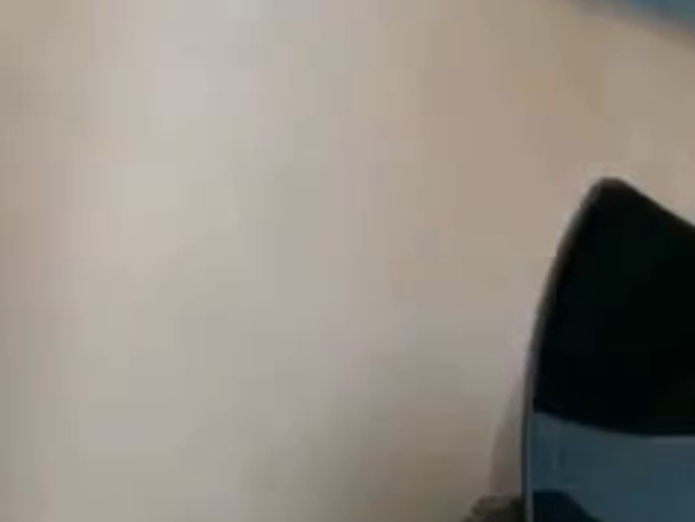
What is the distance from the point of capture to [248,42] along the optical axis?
16.2cm

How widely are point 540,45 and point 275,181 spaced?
0.062 m

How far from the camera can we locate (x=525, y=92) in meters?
0.177

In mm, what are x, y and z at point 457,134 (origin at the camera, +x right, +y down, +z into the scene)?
(20, -22, 169)

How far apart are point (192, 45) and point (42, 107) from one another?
0.086 ft

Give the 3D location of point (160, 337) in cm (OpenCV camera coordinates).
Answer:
(-2.7, 1.1, 13.9)

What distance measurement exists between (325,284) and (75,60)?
5.0cm

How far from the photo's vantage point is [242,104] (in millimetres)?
158

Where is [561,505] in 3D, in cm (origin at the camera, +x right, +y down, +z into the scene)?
(2.3, 2.6, 9.8)

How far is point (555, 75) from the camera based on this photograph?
182mm

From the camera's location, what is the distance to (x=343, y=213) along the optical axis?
15.6 cm

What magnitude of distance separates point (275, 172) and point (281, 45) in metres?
0.023

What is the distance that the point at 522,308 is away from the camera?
0.527 ft

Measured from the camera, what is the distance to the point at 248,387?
5.53 inches

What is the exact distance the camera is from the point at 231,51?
0.161 meters

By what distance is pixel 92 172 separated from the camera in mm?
145

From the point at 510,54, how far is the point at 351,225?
1.97 inches
